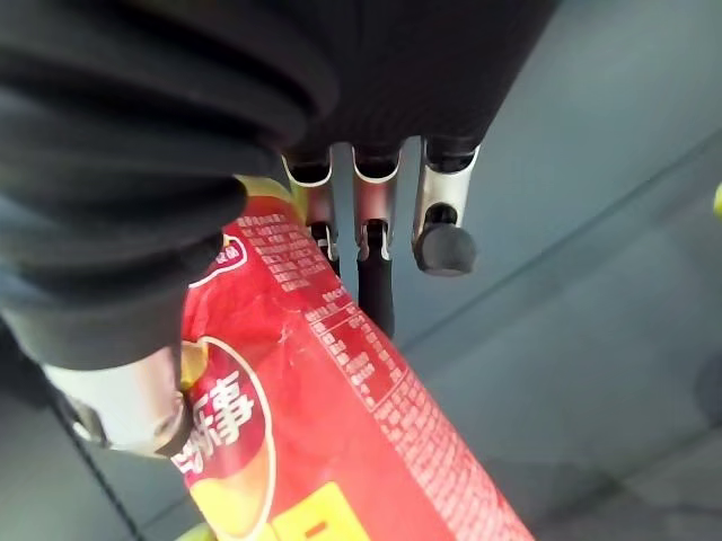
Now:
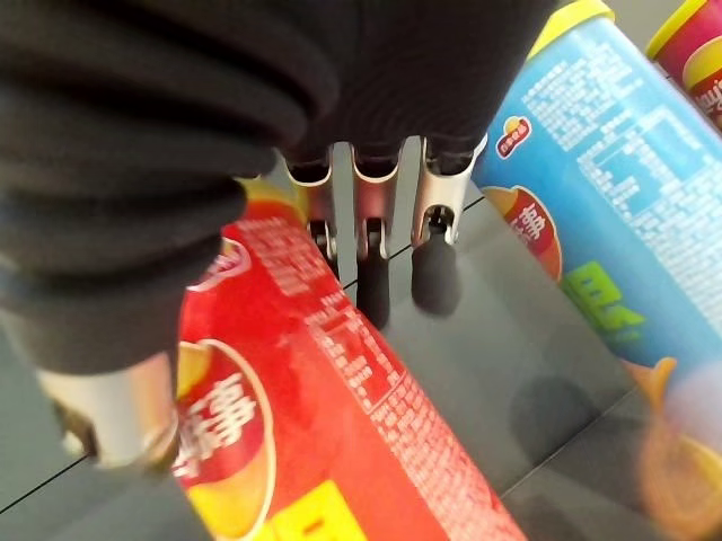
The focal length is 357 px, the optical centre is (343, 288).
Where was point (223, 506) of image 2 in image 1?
moved
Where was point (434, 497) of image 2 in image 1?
moved
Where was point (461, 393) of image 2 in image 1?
[657, 379]
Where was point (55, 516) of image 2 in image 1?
hidden
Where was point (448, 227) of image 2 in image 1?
on the gripper
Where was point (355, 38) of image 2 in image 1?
on the gripper
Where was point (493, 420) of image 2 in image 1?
[689, 405]
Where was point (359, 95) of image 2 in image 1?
on the gripper
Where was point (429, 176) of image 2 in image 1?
on the gripper
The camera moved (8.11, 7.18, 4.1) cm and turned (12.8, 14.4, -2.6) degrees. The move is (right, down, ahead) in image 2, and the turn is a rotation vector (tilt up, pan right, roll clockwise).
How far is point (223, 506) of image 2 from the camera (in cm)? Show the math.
Match in image 1: it moved, so can't triangulate
Estimated depth ≈ 7.9 cm
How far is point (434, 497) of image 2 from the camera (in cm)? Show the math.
Match in image 1: it moved, so can't triangulate
Estimated depth ≈ 8.5 cm
